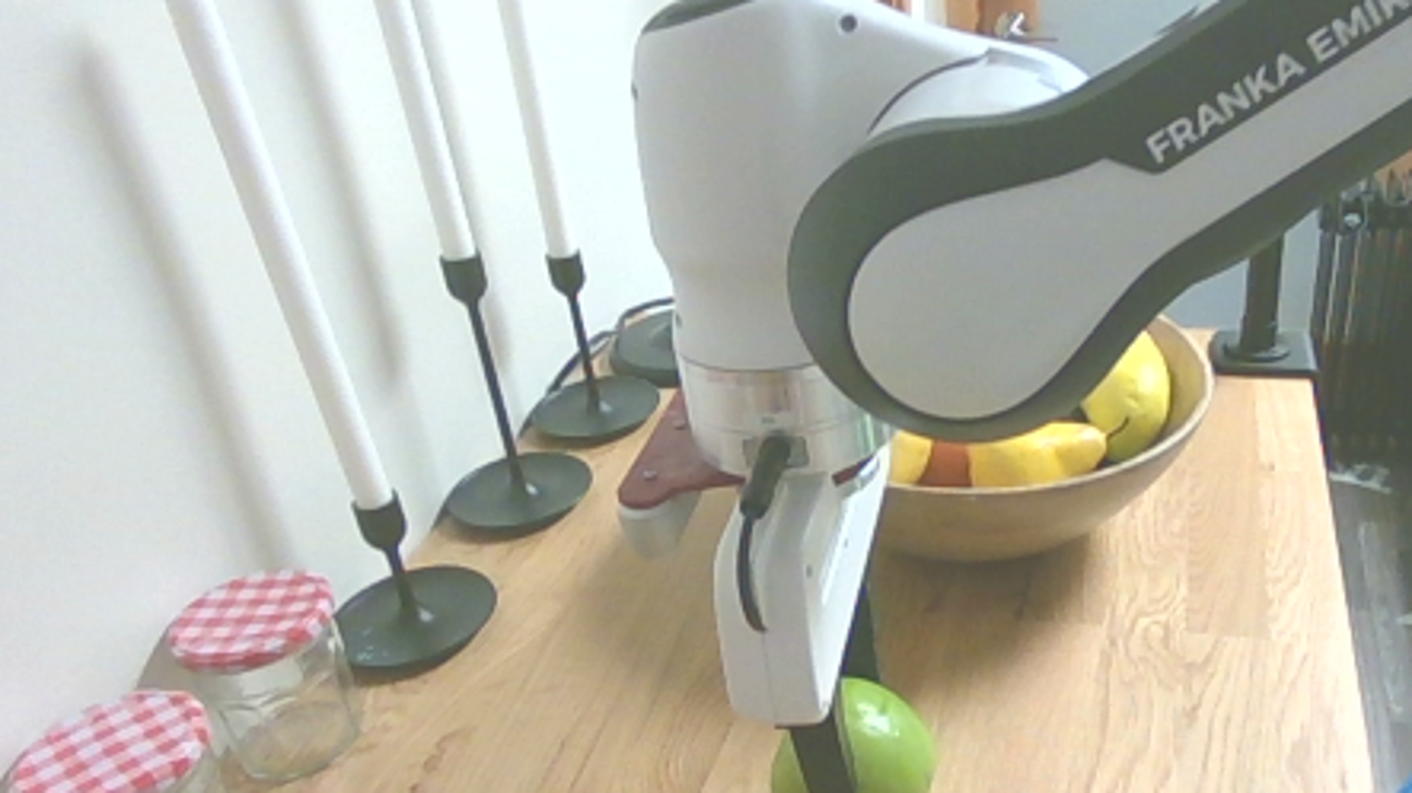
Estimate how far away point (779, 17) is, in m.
0.415
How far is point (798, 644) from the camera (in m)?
0.454
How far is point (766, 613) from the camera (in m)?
0.451
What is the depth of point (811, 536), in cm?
46.2
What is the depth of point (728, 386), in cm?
47.0
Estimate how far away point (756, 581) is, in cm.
44.1
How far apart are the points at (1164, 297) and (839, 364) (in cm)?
9.6
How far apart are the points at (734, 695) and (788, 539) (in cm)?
6.4
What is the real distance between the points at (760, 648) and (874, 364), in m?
0.143
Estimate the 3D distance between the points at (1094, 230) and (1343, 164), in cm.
6.7
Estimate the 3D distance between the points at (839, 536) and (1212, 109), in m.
0.248
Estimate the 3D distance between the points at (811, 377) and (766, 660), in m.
0.105
